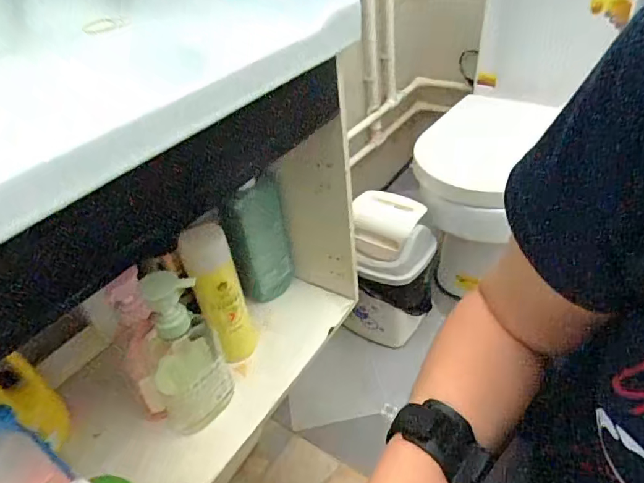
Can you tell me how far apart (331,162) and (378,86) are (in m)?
0.855

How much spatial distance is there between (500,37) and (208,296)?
0.927 meters

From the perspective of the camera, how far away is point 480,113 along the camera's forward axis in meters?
1.160

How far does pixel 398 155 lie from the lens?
1.620 metres

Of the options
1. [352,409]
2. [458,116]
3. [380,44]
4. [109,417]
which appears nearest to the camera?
[109,417]

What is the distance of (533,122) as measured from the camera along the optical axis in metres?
1.186

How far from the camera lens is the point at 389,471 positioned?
0.277 m

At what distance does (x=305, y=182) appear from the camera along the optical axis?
2.004ft

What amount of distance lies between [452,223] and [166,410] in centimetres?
67.1

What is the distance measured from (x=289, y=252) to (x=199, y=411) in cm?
25.9

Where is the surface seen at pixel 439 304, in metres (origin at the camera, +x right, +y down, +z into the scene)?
(0.323, 0.173, 1.264)

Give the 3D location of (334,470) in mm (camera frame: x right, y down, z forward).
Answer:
(24, 452, 904)

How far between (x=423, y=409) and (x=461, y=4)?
4.704 ft

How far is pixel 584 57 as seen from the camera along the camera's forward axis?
107.0cm

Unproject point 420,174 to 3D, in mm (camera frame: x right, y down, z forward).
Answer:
(208, -142, 969)

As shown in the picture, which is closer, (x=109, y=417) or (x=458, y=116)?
(x=109, y=417)

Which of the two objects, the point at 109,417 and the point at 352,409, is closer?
the point at 109,417

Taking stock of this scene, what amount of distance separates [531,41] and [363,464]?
101.1 centimetres

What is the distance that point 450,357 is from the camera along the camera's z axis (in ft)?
1.170

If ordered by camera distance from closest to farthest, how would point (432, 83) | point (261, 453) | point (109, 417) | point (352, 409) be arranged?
point (109, 417), point (261, 453), point (352, 409), point (432, 83)

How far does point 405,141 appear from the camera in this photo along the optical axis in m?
1.598

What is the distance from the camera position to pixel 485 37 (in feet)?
3.495

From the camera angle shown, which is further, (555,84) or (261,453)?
(555,84)
